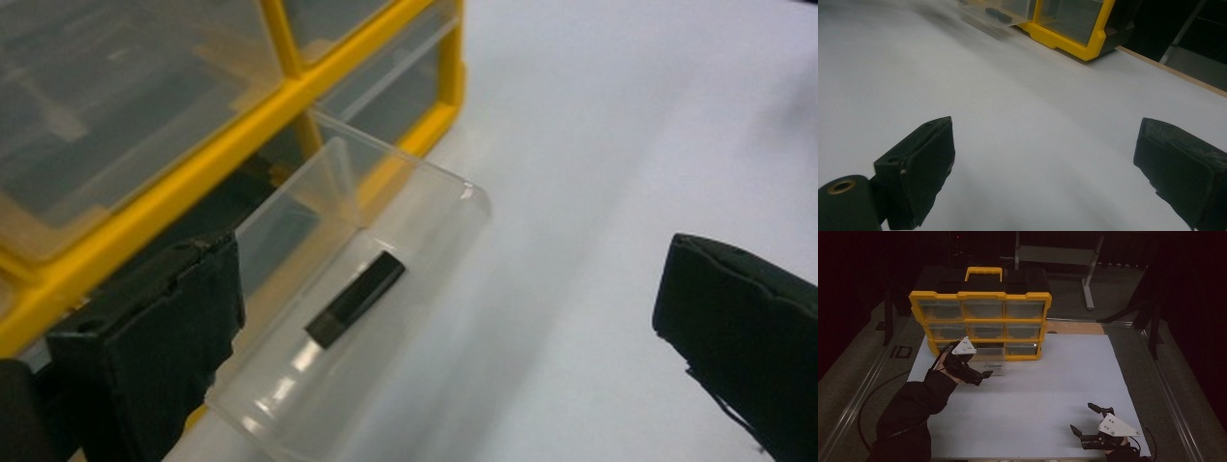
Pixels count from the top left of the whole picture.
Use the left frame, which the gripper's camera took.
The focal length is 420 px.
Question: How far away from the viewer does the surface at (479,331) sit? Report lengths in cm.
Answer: about 23.9 centimetres

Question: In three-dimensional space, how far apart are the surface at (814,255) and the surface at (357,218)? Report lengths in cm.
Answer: about 28.2 centimetres

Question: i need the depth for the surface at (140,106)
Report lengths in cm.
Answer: about 13.7 centimetres

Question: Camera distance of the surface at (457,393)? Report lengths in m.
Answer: about 0.221 metres

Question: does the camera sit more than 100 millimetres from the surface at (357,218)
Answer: yes

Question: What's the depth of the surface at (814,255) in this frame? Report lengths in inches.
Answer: about 10.0 inches

